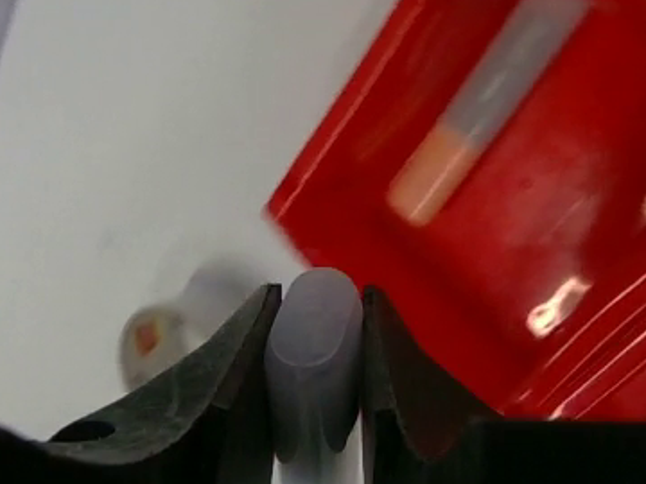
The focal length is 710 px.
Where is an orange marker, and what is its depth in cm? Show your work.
Pixel: (553, 6)
Edges: (465, 85), (509, 116)
Size in pixels = sqrt((509 - 465)^2 + (116 - 85)^2) = 54 px
Actual size ≈ 2.1 cm
Depth = focal length * actual size / size in pixels = 710 * 2.1 / 54 = 27.6 cm
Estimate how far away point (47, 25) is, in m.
0.438
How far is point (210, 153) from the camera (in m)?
0.385
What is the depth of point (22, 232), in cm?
49.7
